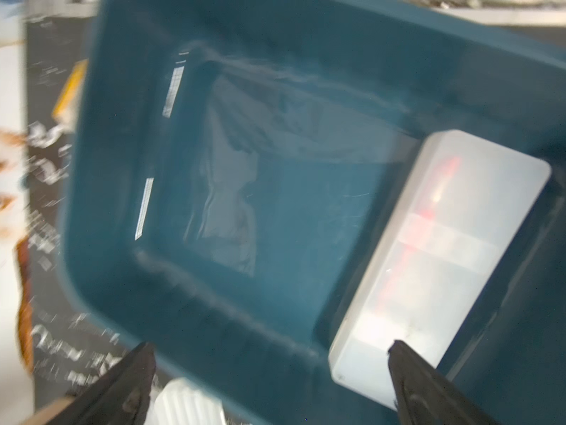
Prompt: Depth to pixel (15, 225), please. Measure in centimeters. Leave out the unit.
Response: 31.2

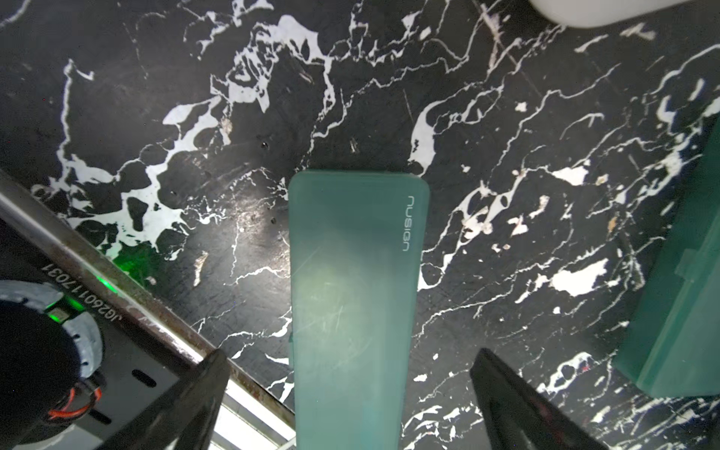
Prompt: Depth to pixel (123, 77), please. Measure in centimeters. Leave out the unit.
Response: 11.6

